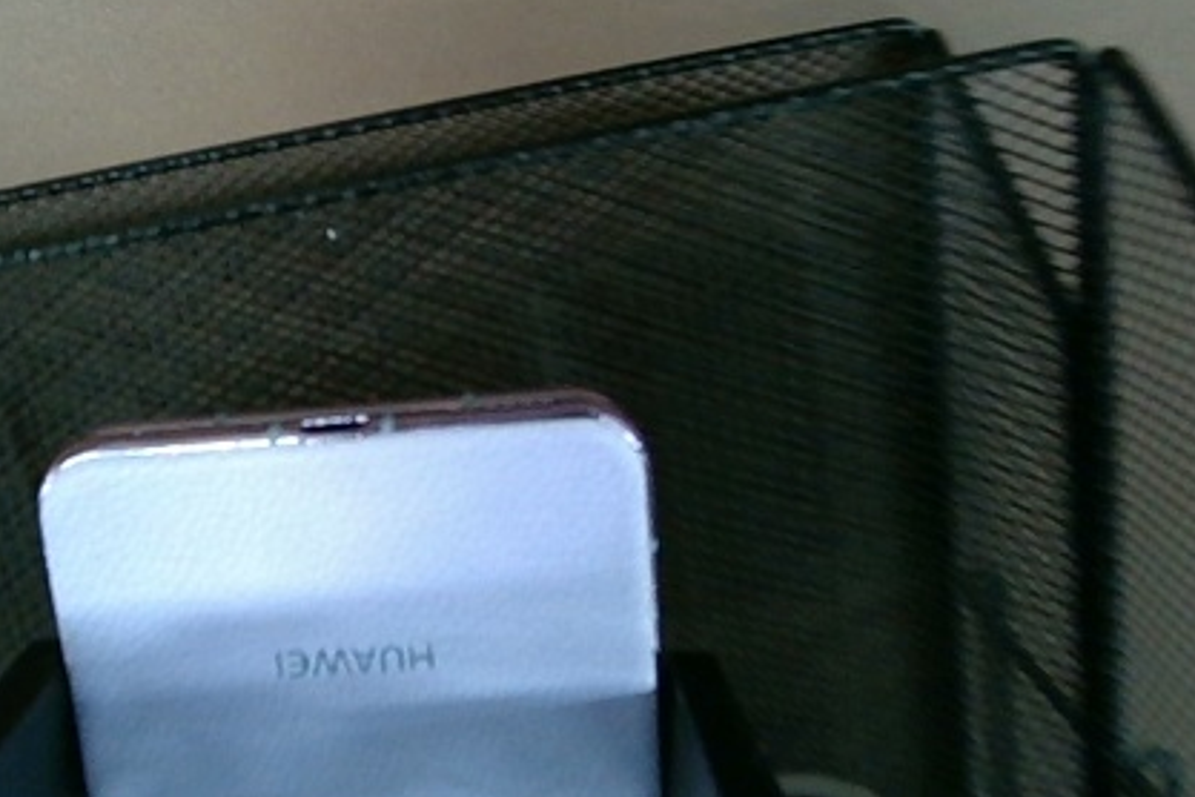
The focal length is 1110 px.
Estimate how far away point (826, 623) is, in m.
0.267
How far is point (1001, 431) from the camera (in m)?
0.243
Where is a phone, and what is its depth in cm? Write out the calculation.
Pixel: (356, 632)
Opposite edges: (75, 701), (653, 675)
Apparent size = √((653 - 75)² + (701 - 675)²) = 579 px
Real size ≈ 7.4 cm
Distance from the camera = focal length × real size / apparent size = 1110 × 7.4 / 579 = 14.2 cm
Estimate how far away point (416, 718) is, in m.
0.144
